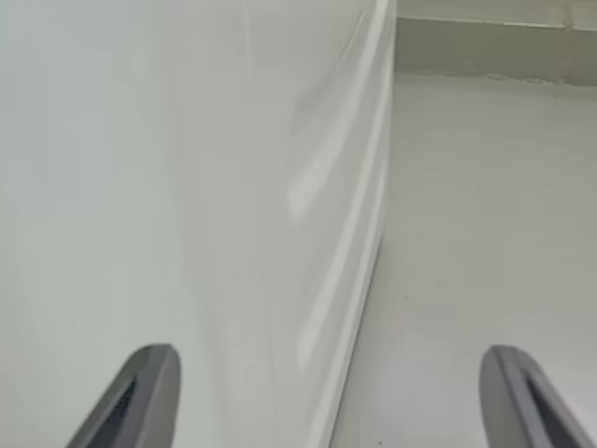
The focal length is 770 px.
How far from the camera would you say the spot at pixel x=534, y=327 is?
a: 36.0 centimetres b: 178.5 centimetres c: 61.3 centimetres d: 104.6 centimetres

c

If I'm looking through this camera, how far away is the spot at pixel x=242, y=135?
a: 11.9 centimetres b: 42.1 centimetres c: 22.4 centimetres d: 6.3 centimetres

c

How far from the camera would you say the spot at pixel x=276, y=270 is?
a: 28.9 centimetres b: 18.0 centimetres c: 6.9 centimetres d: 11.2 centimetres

a

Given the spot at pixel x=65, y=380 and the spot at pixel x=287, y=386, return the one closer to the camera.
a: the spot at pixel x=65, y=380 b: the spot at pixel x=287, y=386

a

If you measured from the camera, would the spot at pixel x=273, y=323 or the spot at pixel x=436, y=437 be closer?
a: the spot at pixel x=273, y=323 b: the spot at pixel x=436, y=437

a

